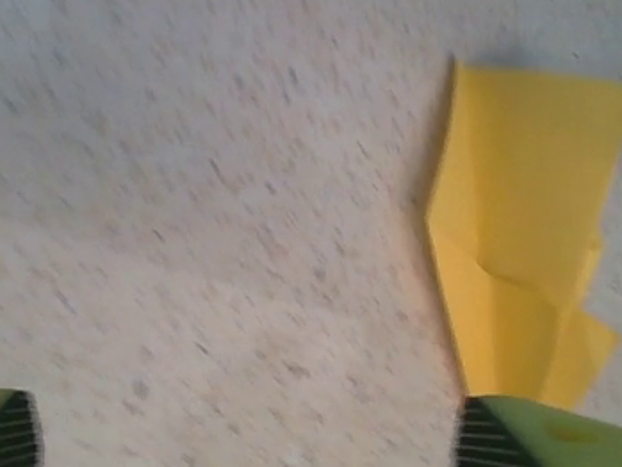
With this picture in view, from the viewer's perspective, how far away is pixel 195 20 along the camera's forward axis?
270 mm

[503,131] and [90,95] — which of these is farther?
[503,131]

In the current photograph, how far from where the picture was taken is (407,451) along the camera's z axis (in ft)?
0.954

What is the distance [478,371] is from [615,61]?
22.5 centimetres

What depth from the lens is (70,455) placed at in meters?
0.219

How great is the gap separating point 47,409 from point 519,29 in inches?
11.93

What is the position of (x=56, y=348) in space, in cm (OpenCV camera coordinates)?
(-8.3, 3.7, 22.2)

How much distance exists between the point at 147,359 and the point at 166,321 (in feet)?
0.048

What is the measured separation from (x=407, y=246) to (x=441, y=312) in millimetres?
32

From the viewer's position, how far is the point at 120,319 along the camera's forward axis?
0.771 feet

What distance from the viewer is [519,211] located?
319 mm

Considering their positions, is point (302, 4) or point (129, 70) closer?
point (129, 70)

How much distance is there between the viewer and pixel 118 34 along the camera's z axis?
251mm

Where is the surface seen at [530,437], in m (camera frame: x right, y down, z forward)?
(0.023, 0.022, 0.080)

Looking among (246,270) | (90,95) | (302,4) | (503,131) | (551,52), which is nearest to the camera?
(90,95)

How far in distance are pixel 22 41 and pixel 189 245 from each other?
0.094 metres

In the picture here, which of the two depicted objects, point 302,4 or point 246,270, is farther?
point 302,4

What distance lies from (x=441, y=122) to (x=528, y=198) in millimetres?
53

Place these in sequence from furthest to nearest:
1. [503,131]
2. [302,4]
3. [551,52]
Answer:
[551,52]
[503,131]
[302,4]

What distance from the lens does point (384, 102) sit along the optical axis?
317mm

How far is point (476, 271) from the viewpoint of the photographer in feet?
1.033

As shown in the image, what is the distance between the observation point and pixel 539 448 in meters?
0.077

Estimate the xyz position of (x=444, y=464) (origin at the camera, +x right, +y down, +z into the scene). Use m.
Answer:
(0.054, 0.094, 0.300)
